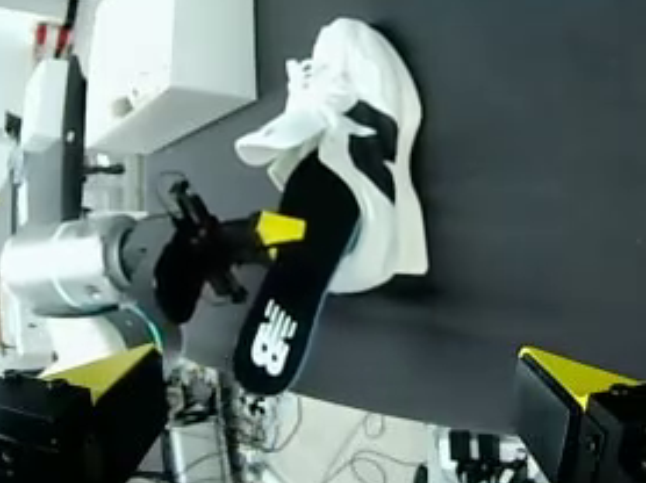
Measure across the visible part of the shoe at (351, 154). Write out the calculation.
True size ≈ 25.1 cm
Endpoints: (291, 63), (426, 268)
Size in pixels = √((426 − 291)² + (268 − 63)²) = 245 px
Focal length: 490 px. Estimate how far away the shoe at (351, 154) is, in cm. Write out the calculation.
Depth = focal length × true size ÷ size in pixels = 490 × 25.1 ÷ 245 = 50.2 cm
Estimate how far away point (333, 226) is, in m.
0.432
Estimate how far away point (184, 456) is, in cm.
177.8
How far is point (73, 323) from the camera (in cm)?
48.0
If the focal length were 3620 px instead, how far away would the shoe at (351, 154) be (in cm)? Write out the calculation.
Depth = focal length × true size ÷ size in pixels = 3620 × 25.1 ÷ 245 = 370.9 cm
